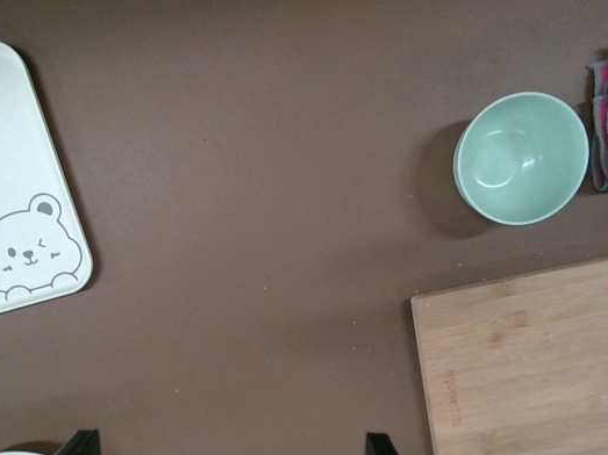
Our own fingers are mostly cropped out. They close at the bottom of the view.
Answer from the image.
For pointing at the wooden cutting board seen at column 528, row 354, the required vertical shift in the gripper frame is down.
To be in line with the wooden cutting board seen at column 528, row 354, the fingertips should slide 11.8 inches to the right.
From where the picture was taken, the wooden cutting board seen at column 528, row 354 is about 19.1 inches away.
